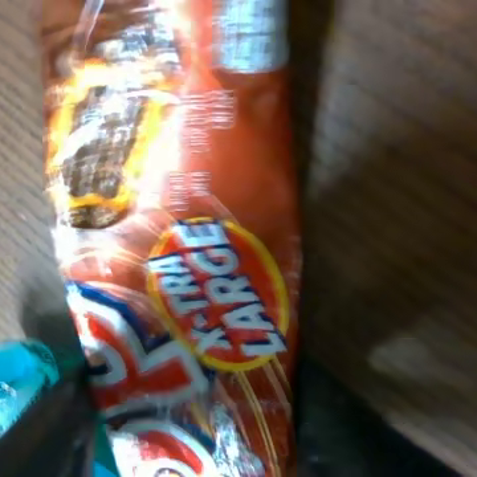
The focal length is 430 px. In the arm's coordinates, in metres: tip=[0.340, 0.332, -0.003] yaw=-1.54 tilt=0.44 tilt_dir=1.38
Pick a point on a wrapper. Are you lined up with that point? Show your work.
Wrapper: pixel (179, 227)
Where the gripper would land: (186, 394)
Error right in the picture ≈ 0.003 m
Error up in the picture ≈ 0.042 m
Picture right, in the arm's axes = (cos(yaw), sin(yaw)) = (cos(-1.54), sin(-1.54)) = (0.031, -1.000)
Picture up, in the arm's axes = (-sin(yaw), cos(yaw)) = (1.000, 0.031)
Move = error right × picture right + error up × picture up = 0.003 × (0.031, -1.000) + 0.042 × (1.000, 0.031) = (0.042, -0.002) m
Goal = tip + move = (0.340, 0.332) + (0.042, -0.002) = (0.382, 0.330) m
Distance to move = √(0.042² + (-0.002)²) = 0.042 m
Lined up (within 0.02 m)? 0.042 ≥ 0.02, so no
